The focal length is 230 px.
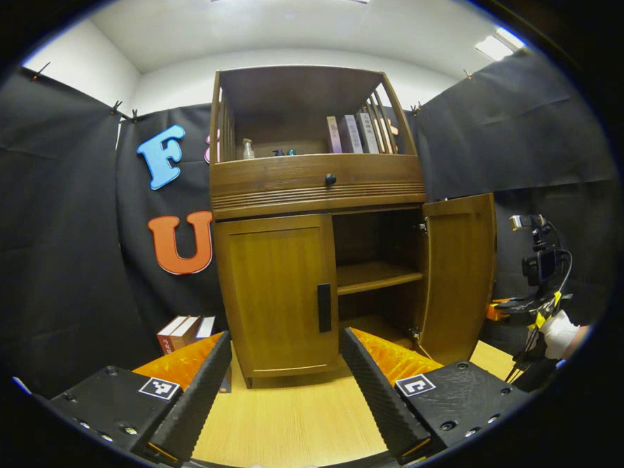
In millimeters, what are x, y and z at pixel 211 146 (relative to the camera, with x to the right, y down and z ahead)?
(-236, -240, 460)

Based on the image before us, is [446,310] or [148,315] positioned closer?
[446,310]

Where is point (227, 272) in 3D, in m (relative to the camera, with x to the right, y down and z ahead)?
(-0.186, 0.096, 0.462)

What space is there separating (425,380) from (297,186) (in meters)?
0.466

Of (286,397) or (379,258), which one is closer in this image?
(286,397)

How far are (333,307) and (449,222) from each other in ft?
1.171

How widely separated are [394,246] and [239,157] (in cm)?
68.6

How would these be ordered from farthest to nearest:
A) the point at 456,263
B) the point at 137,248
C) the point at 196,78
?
the point at 196,78 > the point at 137,248 > the point at 456,263

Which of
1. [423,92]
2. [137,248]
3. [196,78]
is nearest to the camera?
[137,248]

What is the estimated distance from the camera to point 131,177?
74.9 cm

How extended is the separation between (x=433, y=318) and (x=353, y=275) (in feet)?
0.913

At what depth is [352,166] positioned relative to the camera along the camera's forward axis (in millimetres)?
508

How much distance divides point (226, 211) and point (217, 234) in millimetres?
59

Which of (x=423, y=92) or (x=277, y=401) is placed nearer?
(x=277, y=401)

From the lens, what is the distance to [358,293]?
0.882 meters

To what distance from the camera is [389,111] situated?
113.2cm

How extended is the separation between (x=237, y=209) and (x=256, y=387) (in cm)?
59.1

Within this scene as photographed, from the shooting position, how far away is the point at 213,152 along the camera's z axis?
0.466 m

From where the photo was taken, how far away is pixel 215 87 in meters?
0.464

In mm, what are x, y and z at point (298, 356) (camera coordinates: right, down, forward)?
(-27, 356, 496)

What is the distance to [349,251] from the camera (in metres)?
0.866

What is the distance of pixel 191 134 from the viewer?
85.2cm

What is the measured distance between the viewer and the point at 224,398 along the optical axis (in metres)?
0.441
